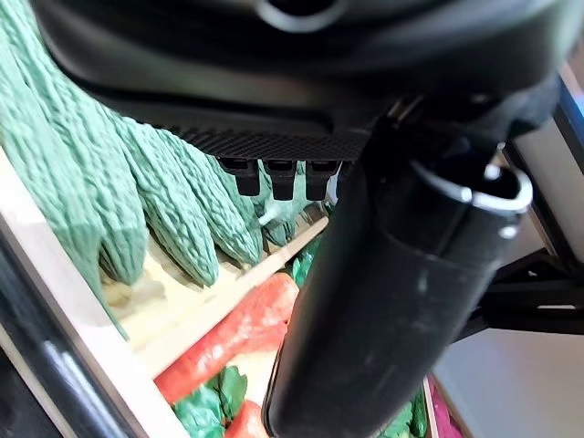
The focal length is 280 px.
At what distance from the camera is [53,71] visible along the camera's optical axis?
18.3 cm

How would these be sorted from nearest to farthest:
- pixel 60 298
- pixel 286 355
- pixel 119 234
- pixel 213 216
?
pixel 286 355 < pixel 60 298 < pixel 119 234 < pixel 213 216

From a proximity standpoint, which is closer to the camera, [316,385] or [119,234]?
[316,385]

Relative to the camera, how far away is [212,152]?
0.09m

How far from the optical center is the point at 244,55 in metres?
0.04

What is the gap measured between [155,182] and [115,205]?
49mm

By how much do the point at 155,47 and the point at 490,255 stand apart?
68 millimetres

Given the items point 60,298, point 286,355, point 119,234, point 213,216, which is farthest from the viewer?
point 213,216

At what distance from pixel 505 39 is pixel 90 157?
22.0 centimetres

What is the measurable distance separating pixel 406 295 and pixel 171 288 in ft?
0.71

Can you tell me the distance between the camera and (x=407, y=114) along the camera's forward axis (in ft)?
0.17

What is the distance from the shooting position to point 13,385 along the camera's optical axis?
12.9 cm

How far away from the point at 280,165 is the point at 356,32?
3.81 inches

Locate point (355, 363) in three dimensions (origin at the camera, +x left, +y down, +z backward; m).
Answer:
(-0.012, 0.032, -0.067)

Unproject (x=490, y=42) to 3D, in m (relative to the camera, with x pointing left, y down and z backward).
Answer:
(-0.026, -0.027, -0.039)

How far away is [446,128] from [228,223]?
26.1 cm

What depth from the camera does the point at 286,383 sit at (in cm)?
7.9

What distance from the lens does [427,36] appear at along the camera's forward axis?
0.04 metres

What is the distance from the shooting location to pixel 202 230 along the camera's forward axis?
0.25 meters

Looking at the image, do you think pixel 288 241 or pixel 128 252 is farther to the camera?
pixel 288 241

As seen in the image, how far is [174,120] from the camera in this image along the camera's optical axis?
61 mm

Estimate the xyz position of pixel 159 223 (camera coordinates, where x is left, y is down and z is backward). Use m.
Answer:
(0.121, -0.007, -0.228)

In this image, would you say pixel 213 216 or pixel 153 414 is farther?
pixel 213 216
